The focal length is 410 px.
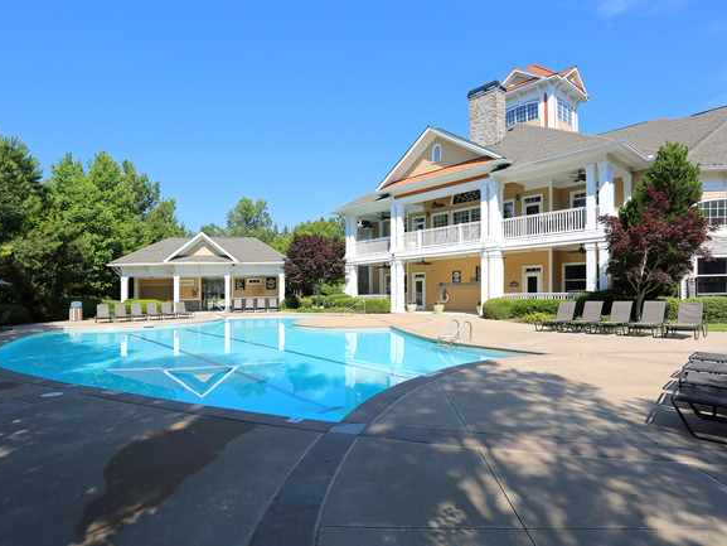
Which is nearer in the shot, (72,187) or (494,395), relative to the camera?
(494,395)

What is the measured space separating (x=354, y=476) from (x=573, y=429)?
2571 mm

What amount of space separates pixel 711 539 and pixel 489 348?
8440 millimetres

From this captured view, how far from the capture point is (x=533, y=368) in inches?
307

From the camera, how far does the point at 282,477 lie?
332 cm

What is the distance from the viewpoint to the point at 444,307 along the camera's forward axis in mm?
24291

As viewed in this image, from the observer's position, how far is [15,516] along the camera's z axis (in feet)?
9.08

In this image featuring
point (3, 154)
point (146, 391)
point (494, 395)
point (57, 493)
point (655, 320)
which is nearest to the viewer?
point (57, 493)

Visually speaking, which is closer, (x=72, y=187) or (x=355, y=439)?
(x=355, y=439)

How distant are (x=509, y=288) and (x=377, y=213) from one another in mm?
10298

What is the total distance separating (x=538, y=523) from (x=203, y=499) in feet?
7.64

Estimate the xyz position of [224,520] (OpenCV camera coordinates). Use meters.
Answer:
(-0.93, 1.65, 2.73)

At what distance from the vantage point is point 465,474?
3.39 meters

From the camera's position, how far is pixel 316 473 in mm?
3386

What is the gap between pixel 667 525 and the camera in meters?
2.70

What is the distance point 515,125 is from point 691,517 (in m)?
25.5

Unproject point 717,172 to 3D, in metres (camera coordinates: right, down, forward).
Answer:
(14.30, -4.07, 17.10)

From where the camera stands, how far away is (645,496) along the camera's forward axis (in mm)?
3070

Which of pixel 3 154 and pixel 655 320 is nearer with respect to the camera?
pixel 655 320

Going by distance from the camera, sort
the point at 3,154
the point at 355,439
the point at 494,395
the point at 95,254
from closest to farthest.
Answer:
the point at 355,439
the point at 494,395
the point at 3,154
the point at 95,254

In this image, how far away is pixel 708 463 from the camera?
3666mm

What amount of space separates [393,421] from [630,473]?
7.36ft

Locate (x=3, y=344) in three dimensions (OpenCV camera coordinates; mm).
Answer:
(-11074, 2208, 12340)
